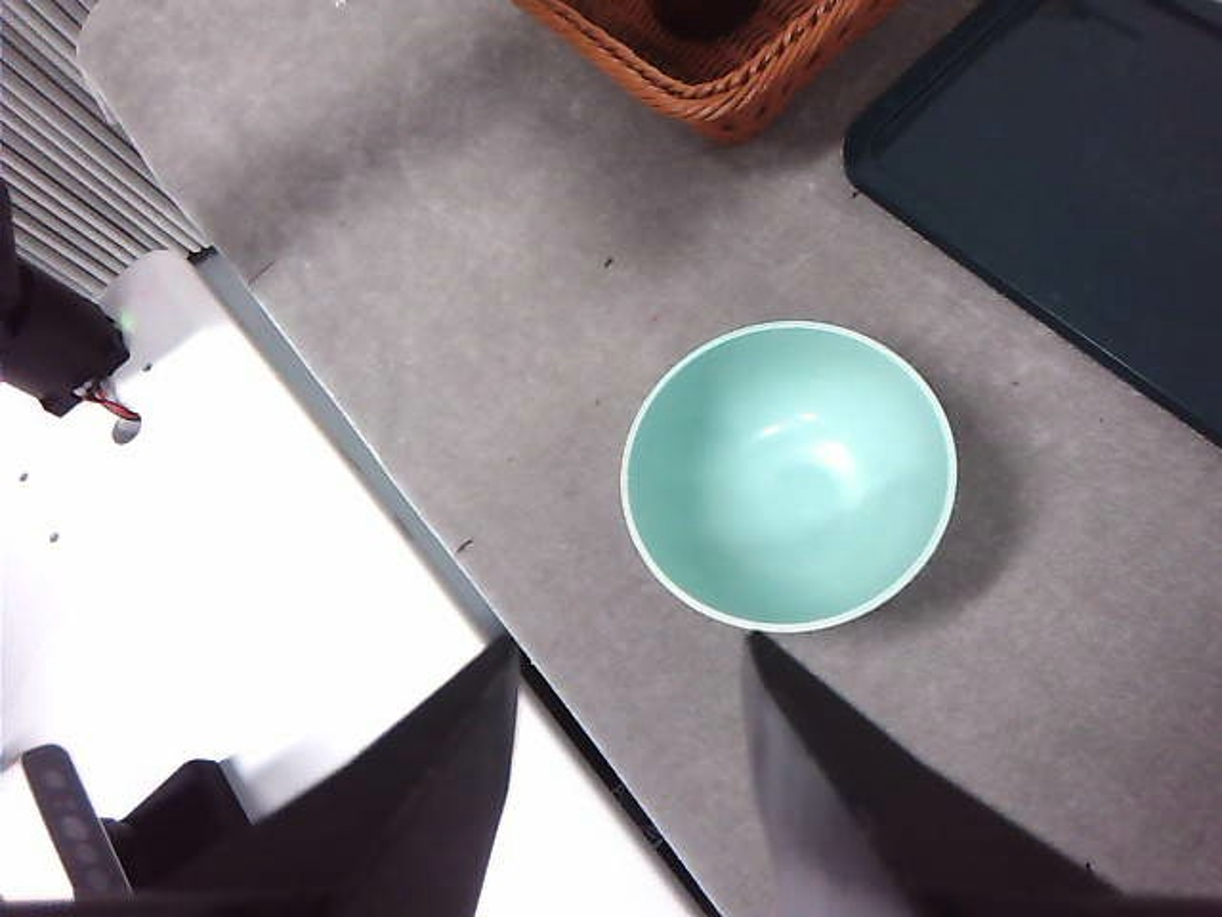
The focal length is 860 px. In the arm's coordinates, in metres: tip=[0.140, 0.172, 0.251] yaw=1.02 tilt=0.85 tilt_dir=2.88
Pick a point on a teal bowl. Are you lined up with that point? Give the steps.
Teal bowl: pixel (787, 478)
Going straight down, the gripper lands at: (815, 783)
Error right in the image ≈ 0.000 m
Error up in the image ≈ 0.121 m
Image right, in the arm's axes = (cos(yaw), sin(yaw)) = (cos(1.02), sin(1.02)) = (0.523, 0.852)
Image up, in the arm's axes = (-sin(yaw), cos(yaw)) = (-0.852, 0.523)
Move = error right * image right + error up * image up = 0.000 * (0.523, 0.852) + 0.121 * (-0.852, 0.523) = (-0.103, 0.063) m
Goal = tip + move = (0.140, 0.172) + (-0.103, 0.063) = (0.037, 0.235) m
Length of the move = sqrt((-0.103)^2 + 0.063^2) = 0.121 m
Lined up (within 0.02 m)? 0.121 >= 0.02, so no
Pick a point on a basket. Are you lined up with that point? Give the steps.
Basket: pixel (728, 85)
Going straight down, the gripper lands at: (815, 783)
Error right in the image ≈ -0.006 m
Error up in the image ≈ 0.277 m
Image right, in the arm's axes = (cos(yaw), sin(yaw)) = (cos(1.02), sin(1.02)) = (0.523, 0.852)
Image up, in the arm's axes = (-sin(yaw), cos(yaw)) = (-0.852, 0.523)
Move = error right * image right + error up * image up = -0.006 * (0.523, 0.852) + 0.277 * (-0.852, 0.523) = (-0.239, 0.140) m
Goal = tip + move = (0.140, 0.172) + (-0.239, 0.140) = (-0.099, 0.312) m
Length of the move = sqrt((-0.239)^2 + 0.140^2) = 0.277 m
Lined up (within 0.02 m)? 0.277 >= 0.02, so no
